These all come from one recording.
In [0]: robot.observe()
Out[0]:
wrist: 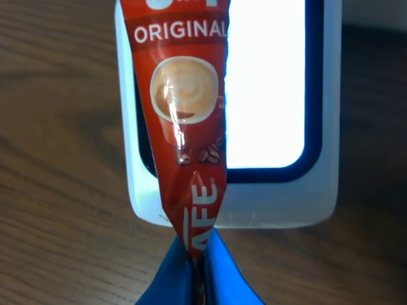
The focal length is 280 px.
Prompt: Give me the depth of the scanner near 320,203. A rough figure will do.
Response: 116 mm

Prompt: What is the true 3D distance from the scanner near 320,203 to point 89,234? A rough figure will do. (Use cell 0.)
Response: 148 mm

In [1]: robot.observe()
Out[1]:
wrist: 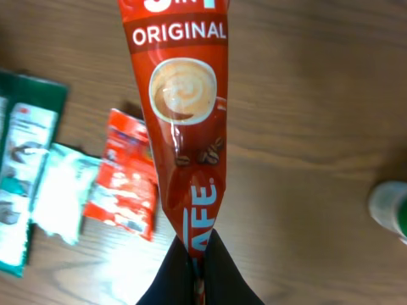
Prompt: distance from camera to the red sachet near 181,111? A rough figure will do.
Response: 67 mm

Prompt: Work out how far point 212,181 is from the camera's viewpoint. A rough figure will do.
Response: 71 mm

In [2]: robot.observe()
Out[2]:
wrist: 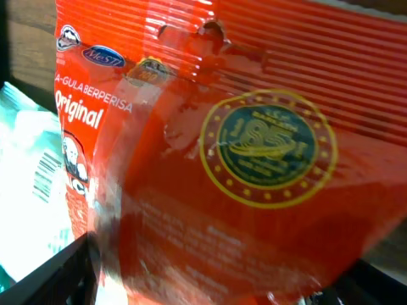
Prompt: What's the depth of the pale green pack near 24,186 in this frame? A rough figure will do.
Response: 131 mm

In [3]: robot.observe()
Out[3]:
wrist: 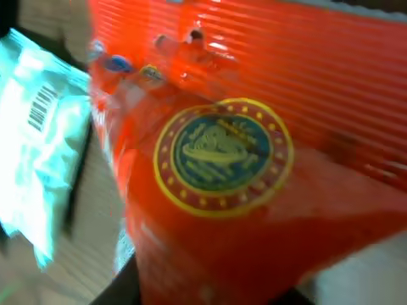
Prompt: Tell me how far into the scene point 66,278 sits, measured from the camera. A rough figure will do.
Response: 204 mm

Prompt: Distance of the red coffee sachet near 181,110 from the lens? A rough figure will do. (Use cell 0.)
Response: 67 mm

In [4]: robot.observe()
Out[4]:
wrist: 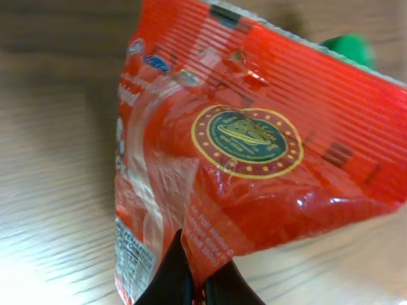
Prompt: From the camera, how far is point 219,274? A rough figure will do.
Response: 63 mm

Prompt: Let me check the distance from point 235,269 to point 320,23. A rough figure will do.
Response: 387 mm

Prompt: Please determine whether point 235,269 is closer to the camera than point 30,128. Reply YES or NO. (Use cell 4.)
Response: YES

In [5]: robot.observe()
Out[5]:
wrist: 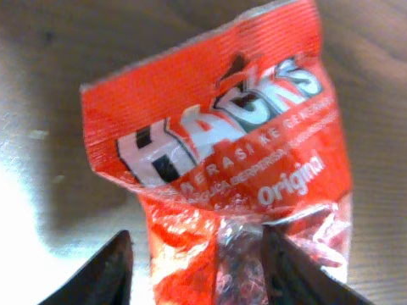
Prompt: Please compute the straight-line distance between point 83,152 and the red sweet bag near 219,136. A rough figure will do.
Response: 55 mm

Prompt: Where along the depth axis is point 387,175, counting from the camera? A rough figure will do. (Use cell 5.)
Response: 179 mm

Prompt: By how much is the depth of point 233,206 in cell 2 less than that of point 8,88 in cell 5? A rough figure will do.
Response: 21 mm

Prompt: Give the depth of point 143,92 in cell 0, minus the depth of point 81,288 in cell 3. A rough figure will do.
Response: -129 mm

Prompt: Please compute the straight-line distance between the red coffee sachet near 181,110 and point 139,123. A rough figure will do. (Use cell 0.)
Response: 53 mm

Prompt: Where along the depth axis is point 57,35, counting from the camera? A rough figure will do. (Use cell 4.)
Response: 187 mm

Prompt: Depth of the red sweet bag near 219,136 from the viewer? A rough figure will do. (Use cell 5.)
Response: 85 mm

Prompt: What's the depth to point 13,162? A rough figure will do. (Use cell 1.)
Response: 392 mm

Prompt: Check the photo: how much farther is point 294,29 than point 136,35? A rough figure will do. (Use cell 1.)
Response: 333 mm

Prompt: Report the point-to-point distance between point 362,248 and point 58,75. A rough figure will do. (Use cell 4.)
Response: 478 mm

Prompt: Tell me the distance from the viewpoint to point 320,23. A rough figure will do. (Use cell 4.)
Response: 365 mm

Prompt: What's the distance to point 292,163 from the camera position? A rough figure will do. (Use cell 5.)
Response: 92 mm

